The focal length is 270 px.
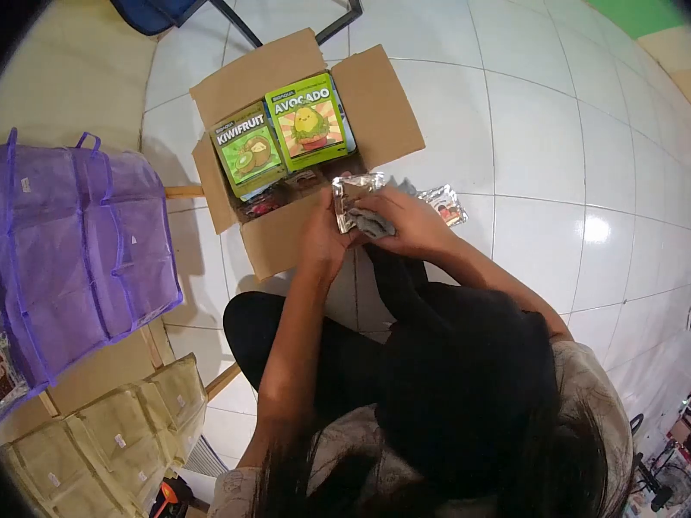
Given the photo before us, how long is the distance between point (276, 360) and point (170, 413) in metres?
0.234

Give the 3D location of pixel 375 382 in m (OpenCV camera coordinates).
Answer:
(0.059, 0.250, 0.494)

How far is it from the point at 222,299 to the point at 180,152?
37.4cm

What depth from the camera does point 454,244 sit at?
0.336 meters

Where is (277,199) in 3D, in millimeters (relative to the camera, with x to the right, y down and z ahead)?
(-131, -114, 493)

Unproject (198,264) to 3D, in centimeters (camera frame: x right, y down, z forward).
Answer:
(-35.2, 1.1, 56.6)

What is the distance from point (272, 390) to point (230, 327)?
0.602ft

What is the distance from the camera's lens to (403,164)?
499 mm

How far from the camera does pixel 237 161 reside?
42.5 cm

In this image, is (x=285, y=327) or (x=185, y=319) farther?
(x=185, y=319)

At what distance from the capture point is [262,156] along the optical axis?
429mm

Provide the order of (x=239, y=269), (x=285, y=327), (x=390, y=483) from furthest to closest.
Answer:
(x=239, y=269) > (x=285, y=327) > (x=390, y=483)

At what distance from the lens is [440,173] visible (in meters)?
0.497

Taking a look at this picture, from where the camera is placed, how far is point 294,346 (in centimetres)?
32.3

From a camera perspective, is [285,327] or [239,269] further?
[239,269]

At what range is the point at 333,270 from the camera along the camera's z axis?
35.6 cm

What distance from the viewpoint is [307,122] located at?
1.298 feet

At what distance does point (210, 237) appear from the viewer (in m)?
0.553

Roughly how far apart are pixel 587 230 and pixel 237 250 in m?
0.871

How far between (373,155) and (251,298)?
1.085 ft

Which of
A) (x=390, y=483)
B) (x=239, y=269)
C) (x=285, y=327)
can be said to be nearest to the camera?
(x=390, y=483)

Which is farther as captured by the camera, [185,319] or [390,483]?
[185,319]

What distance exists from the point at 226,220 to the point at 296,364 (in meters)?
0.299
